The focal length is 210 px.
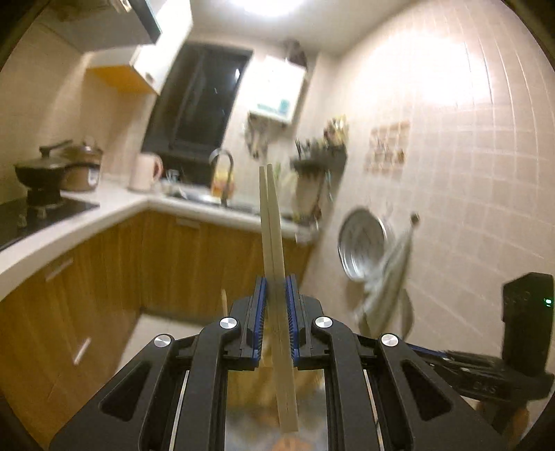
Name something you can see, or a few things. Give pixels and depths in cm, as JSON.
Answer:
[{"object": "kitchen bench", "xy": [114, 211], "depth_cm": 67.6}]

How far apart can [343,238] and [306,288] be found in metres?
0.542

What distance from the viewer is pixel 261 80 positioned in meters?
1.388

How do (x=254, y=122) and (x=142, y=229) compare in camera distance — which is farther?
(x=254, y=122)

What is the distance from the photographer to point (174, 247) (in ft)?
3.744

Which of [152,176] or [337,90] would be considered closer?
[152,176]

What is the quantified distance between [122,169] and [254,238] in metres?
1.120

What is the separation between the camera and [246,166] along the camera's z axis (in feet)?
5.505

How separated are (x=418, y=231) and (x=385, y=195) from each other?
0.784 feet

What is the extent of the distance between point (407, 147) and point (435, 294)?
1.790 feet

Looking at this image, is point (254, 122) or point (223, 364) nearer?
point (223, 364)

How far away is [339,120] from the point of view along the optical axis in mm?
1150

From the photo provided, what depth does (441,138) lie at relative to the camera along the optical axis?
50.4 centimetres

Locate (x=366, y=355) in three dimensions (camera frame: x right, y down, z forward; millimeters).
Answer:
(33, 47, 64)

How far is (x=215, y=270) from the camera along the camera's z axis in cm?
123.9

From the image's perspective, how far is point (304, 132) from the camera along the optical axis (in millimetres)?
1540

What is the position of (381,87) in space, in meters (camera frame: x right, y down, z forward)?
(0.540, -0.742, 0.833)

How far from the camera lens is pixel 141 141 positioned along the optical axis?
1.398 metres
